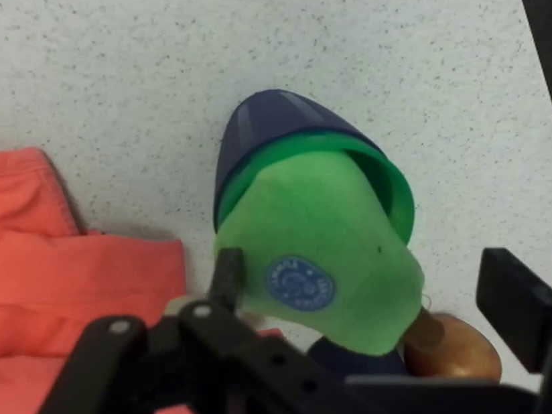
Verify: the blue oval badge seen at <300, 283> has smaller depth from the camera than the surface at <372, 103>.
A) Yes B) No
A
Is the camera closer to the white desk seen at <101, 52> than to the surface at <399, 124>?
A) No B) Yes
B
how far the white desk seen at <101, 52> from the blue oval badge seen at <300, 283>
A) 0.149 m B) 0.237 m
A
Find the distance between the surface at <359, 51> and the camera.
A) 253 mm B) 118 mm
A
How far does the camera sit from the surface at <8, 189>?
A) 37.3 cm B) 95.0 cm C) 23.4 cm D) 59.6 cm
C
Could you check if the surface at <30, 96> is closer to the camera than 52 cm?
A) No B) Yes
B
